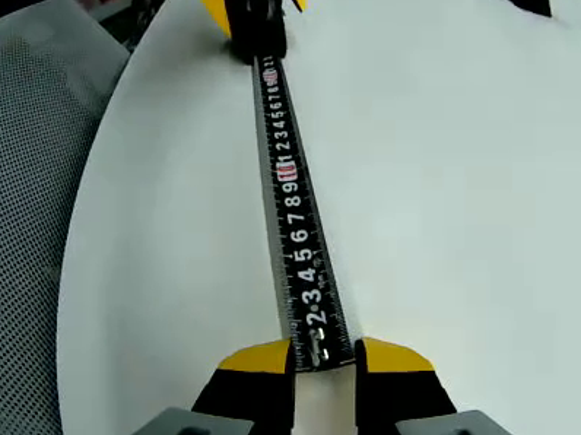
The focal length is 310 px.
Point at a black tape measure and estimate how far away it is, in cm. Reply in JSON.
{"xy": [308, 294], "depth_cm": 12.9}
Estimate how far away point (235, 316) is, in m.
0.14
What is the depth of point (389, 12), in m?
0.31
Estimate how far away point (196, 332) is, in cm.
13.0
